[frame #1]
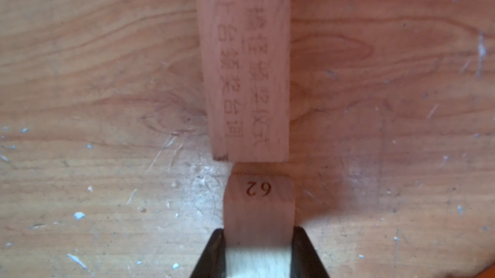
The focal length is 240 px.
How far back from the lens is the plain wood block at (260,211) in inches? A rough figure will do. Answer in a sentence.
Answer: The range from the camera to the plain wood block at (260,211) is 3 in.
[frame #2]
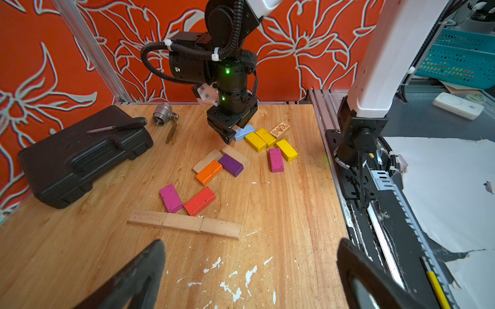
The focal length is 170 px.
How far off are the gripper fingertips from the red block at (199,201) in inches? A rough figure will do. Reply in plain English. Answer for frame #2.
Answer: Distance from the fingertips to the red block at (199,201): 12 in.
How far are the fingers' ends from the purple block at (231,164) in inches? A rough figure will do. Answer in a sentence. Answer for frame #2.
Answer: The distance from the fingertips to the purple block at (231,164) is 13 in.
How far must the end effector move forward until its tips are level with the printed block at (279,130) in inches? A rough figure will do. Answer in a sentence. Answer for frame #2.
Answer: Only counting the approach direction, the printed block at (279,130) is forward of the fingertip plane by 16 in.
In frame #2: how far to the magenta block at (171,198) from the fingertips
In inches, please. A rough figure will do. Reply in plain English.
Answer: Distance from the fingertips to the magenta block at (171,198): 13 in.
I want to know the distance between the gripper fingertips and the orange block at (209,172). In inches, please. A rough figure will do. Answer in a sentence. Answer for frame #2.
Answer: The orange block at (209,172) sits 13 in from the gripper's fingertips.
